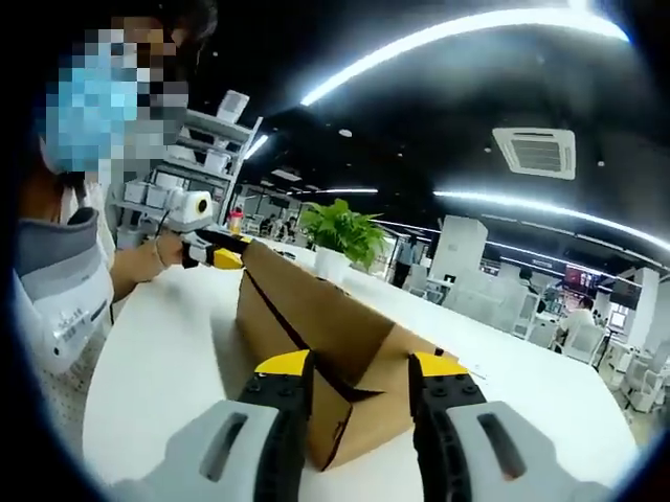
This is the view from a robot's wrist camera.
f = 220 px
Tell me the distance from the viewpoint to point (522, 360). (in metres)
About 0.317 metres

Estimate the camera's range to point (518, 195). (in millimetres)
About 3381 millimetres

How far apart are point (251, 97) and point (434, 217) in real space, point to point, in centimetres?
About 493.0 centimetres

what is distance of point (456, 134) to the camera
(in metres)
About 2.347 metres

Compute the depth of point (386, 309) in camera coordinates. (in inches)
About 29.8 inches

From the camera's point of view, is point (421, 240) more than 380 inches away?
No

